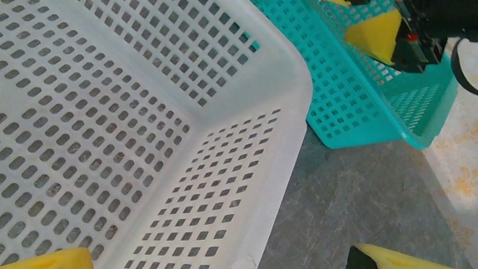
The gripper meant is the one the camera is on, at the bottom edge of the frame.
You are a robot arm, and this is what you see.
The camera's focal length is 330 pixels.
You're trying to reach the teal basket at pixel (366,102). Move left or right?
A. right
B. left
A
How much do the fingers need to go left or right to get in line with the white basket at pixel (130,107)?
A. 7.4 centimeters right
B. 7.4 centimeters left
B
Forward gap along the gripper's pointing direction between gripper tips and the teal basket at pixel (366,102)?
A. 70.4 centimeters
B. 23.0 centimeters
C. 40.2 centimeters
B
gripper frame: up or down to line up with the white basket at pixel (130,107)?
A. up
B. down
B
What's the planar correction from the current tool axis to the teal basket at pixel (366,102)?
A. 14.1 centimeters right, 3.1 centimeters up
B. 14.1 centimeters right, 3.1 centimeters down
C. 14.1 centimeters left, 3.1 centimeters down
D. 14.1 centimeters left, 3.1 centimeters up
B
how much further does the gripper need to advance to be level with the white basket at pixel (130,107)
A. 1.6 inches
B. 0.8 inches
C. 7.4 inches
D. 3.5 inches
C
